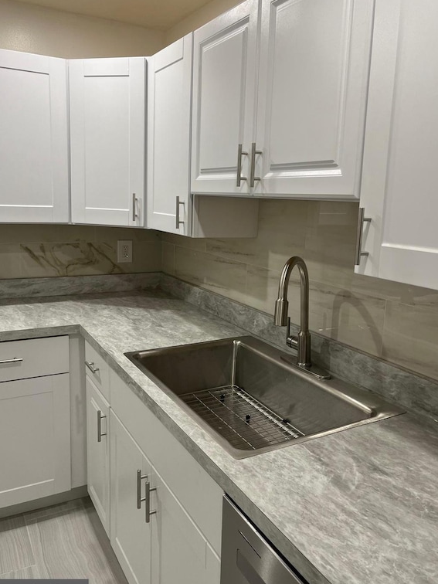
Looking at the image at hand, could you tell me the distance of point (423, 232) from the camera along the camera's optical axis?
0.94m

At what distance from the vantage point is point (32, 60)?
87.0 inches

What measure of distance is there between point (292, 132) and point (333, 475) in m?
0.85

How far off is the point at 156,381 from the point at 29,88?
1.53 meters

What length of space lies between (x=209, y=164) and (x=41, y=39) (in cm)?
138

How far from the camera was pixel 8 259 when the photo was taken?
255 centimetres

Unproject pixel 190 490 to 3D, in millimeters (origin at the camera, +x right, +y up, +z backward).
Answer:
(-70, -486, -1219)

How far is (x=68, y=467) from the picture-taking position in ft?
7.46

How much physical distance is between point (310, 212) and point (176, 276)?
122 centimetres

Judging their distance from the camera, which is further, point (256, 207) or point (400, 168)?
point (256, 207)

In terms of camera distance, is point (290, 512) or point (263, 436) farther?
point (263, 436)

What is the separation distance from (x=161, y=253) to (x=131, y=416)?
1470mm

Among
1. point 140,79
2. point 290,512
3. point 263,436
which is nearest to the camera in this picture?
point 290,512

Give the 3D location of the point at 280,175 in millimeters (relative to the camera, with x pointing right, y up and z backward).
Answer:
(171, 322, -1360)

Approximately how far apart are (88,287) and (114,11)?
1.43 meters

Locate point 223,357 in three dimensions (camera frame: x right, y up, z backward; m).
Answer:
(0.02, -0.25, -1.91)

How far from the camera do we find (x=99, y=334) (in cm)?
199

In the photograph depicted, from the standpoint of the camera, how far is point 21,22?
94.7 inches

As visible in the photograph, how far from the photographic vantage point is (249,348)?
1.85m

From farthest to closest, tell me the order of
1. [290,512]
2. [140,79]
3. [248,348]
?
[140,79] > [248,348] > [290,512]

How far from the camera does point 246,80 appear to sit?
58.5 inches

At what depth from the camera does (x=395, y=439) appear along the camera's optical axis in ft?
3.90

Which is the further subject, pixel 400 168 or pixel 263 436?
pixel 263 436
